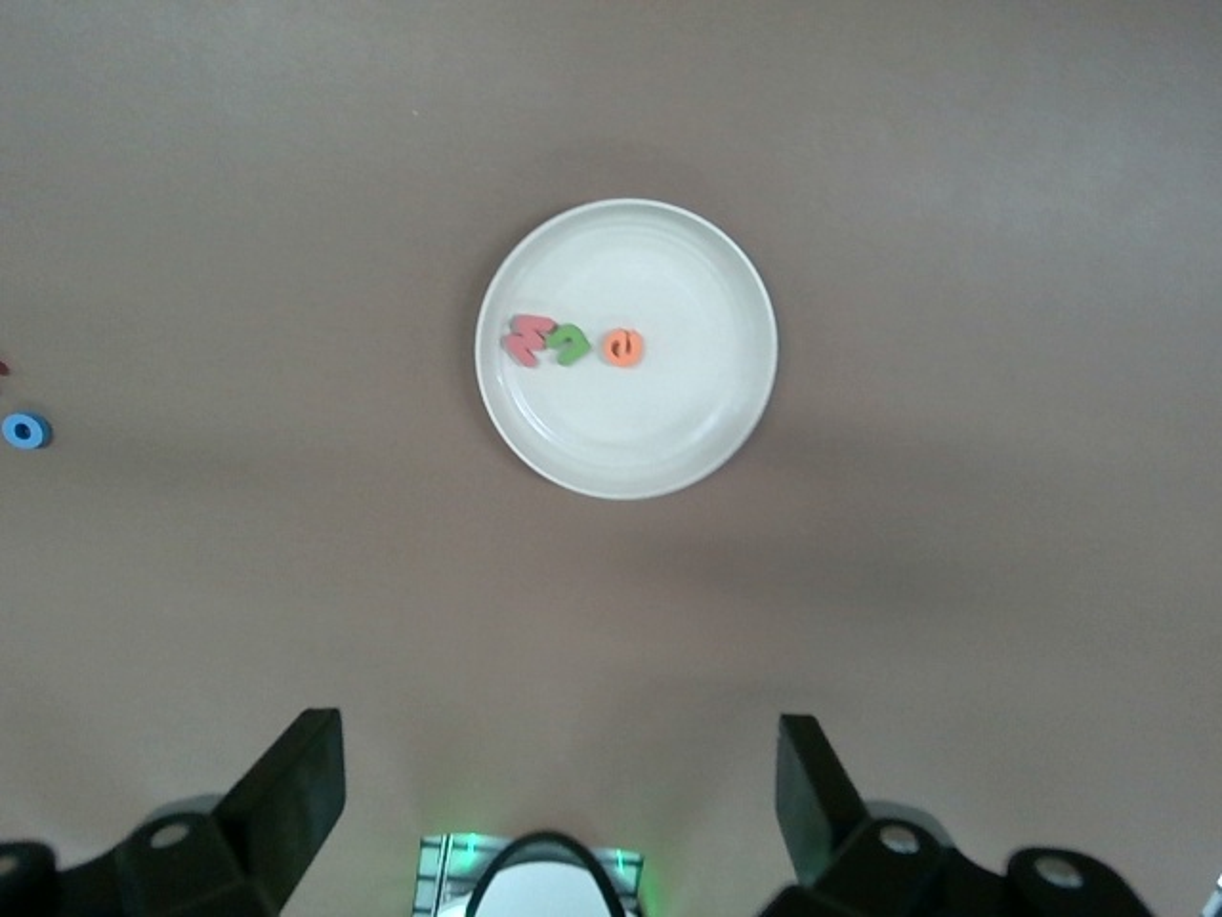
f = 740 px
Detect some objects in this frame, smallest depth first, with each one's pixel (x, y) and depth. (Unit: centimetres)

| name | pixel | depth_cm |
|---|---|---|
| blue ring | [21, 430] | 49.7 |
| orange letter | [623, 348] | 49.9 |
| white plate | [703, 314] | 50.0 |

